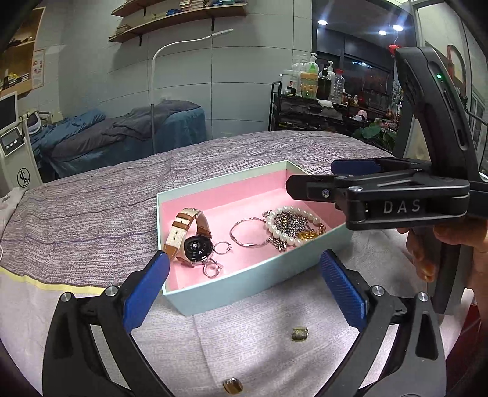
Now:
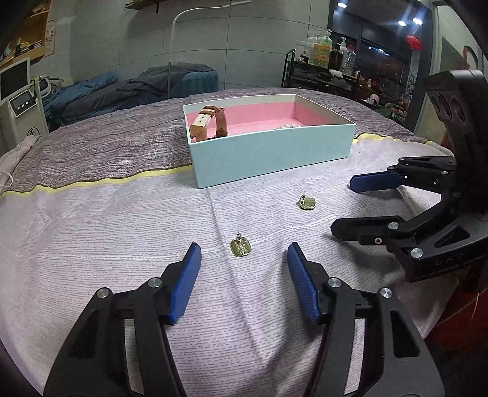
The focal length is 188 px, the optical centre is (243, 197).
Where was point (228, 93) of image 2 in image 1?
[212, 150]
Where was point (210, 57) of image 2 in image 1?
[195, 92]
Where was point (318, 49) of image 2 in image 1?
[305, 79]
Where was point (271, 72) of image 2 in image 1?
[258, 104]
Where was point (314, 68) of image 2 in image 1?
[303, 99]
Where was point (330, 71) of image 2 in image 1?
[319, 101]
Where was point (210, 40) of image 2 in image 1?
[194, 73]
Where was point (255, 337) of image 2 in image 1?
out of view
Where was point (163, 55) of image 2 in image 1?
[148, 91]
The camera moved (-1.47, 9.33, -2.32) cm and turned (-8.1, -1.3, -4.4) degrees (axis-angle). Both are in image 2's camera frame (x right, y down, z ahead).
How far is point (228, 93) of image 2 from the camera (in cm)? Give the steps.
Match in image 1: (212, 150)
Lens distortion: too large to triangulate
Depth by eye ~ 44.1 cm
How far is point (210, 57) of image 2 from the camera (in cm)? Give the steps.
Match in image 1: (195, 92)
Lens distortion: too large to triangulate
Depth by eye ~ 118.4 cm
